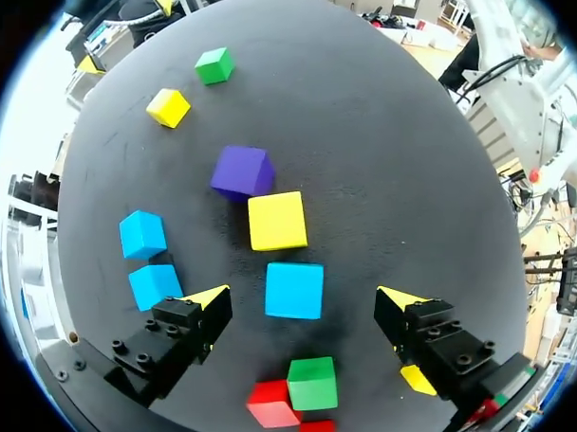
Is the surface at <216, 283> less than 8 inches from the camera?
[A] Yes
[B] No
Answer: [A]
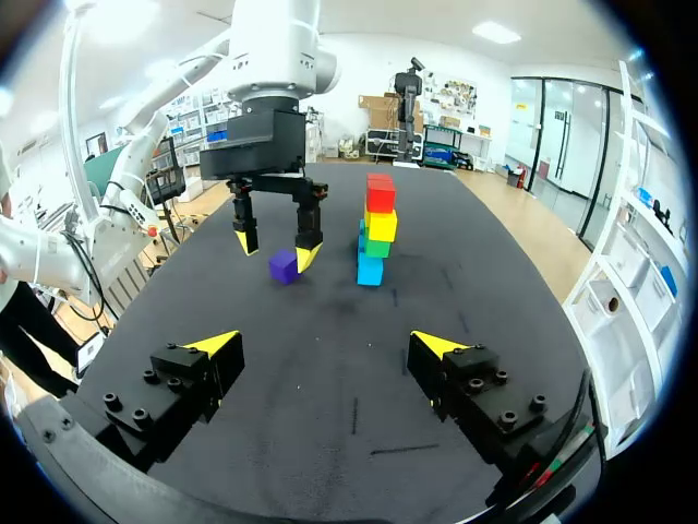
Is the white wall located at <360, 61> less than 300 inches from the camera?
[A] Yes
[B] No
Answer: [A]
